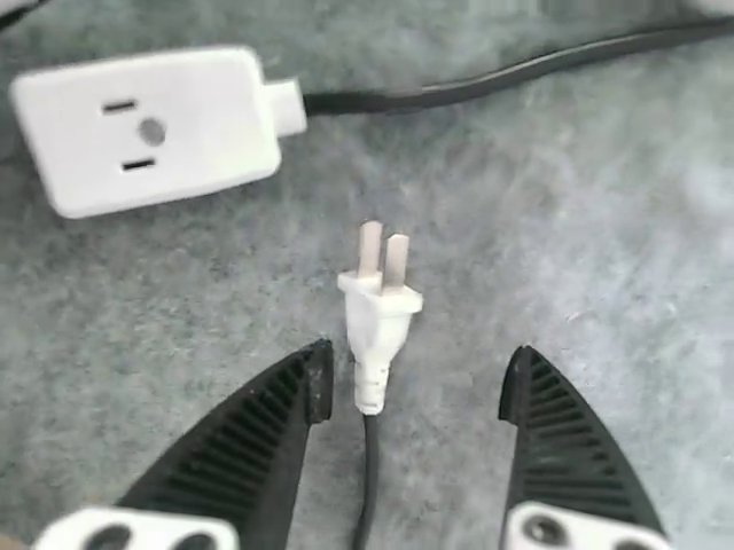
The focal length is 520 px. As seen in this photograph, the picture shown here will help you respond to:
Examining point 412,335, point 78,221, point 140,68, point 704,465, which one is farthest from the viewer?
point 704,465

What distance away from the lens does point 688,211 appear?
0.161m

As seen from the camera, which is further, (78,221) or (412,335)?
(412,335)

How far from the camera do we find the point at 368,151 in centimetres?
13.7

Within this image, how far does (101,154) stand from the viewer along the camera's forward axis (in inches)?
4.22

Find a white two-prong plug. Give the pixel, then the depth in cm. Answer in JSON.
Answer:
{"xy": [376, 309], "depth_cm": 13.2}

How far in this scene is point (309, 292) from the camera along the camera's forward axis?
142mm

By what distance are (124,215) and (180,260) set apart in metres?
0.017

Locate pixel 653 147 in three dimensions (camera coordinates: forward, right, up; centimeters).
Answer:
(15.3, 8.1, 3.8)

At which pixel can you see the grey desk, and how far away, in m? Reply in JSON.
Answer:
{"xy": [595, 229], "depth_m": 0.155}

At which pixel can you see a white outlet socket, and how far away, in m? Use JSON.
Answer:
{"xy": [149, 111], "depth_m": 0.107}

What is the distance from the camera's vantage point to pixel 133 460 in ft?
0.467

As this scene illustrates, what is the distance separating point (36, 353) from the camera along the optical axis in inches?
5.18

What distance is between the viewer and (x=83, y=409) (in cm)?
13.7

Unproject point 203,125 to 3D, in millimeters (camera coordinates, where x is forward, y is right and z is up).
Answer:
(110, -37, 32)

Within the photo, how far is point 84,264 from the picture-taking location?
0.129 meters

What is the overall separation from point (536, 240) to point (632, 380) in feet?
0.203

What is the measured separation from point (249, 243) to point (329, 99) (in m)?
0.042

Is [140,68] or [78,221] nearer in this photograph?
[140,68]

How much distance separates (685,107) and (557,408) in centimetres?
10.5

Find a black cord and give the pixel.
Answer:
(482, 79)
